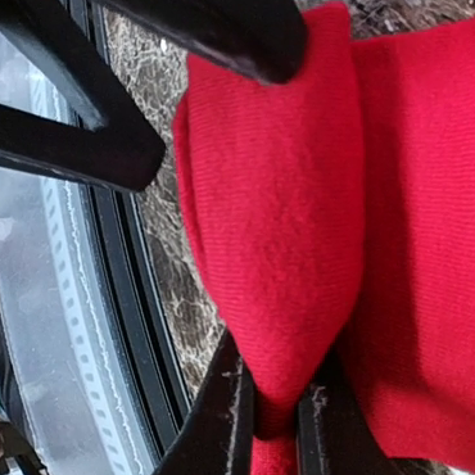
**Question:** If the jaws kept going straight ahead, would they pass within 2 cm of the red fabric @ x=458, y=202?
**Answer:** No

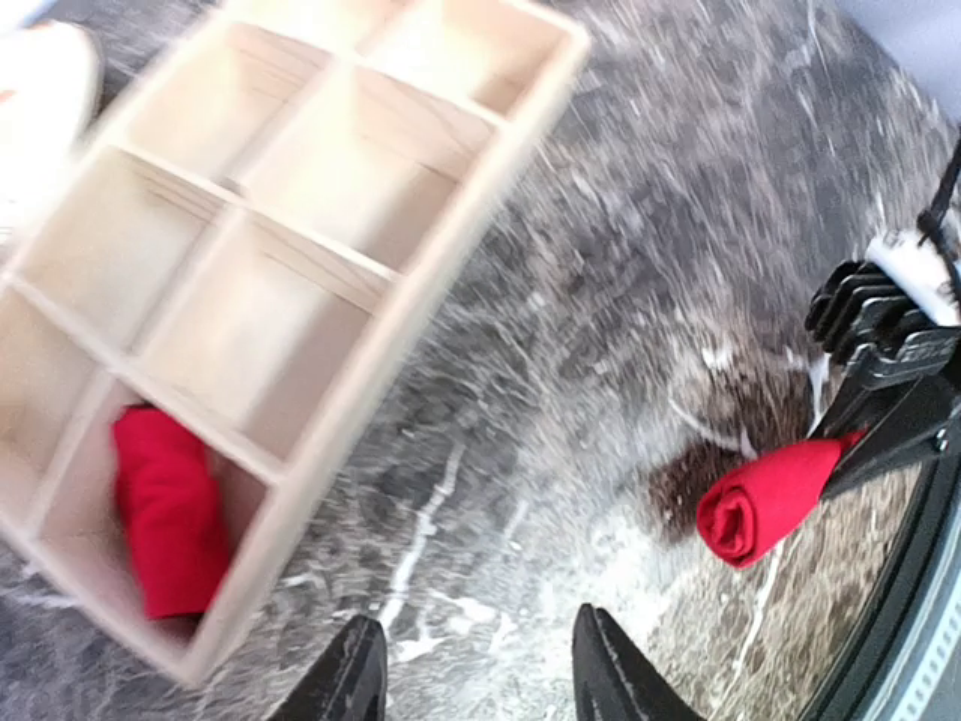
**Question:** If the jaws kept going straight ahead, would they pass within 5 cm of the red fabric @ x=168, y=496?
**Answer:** No

